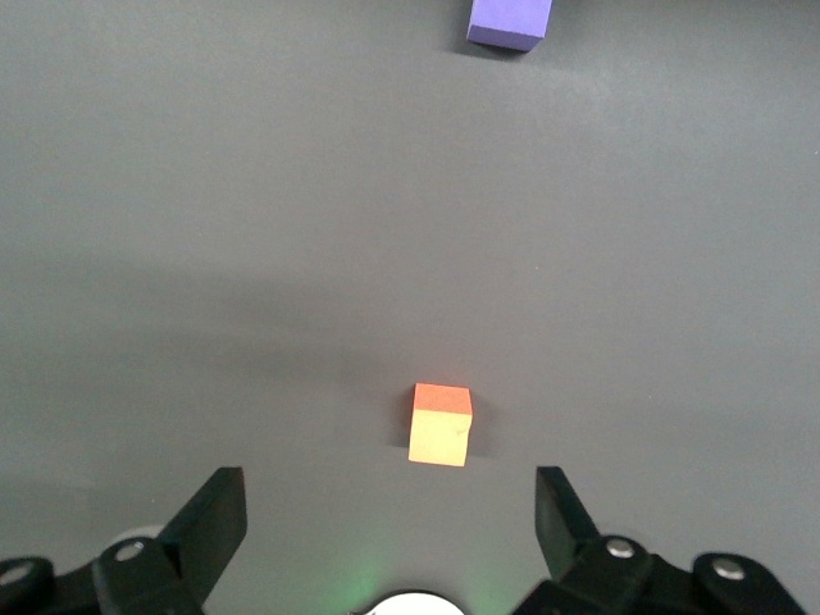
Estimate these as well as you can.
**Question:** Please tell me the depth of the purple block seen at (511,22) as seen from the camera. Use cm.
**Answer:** It's roughly 40.2 cm from the lens.

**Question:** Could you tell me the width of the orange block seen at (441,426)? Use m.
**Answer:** Around 0.061 m, I'd say.

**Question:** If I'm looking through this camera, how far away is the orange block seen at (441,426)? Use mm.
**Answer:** Maybe 510 mm.

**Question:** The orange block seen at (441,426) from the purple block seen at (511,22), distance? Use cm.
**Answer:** Roughly 37.4 cm in a straight line.

